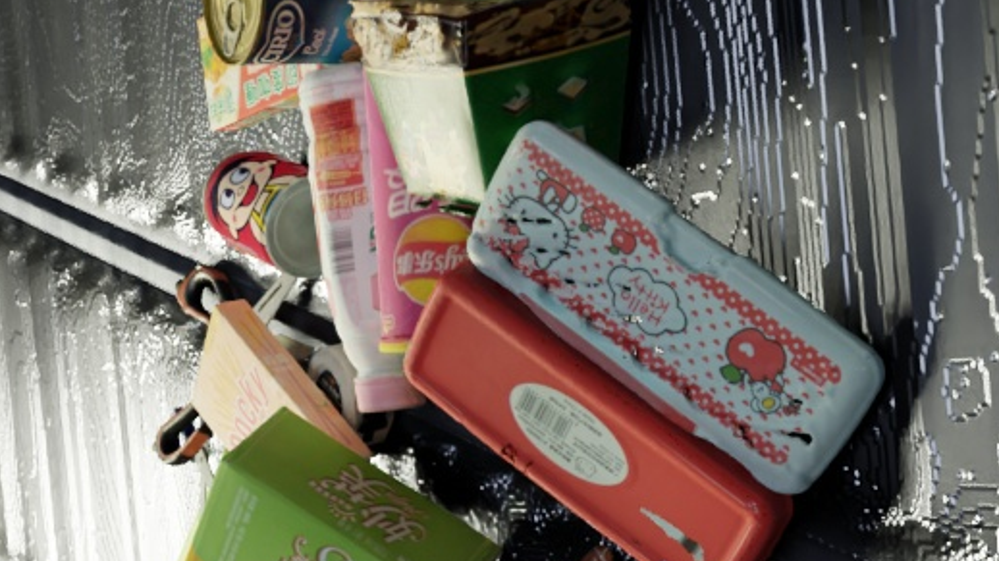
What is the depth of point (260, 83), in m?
1.123
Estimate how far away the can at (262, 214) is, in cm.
111.2
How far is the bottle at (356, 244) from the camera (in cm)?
101.7
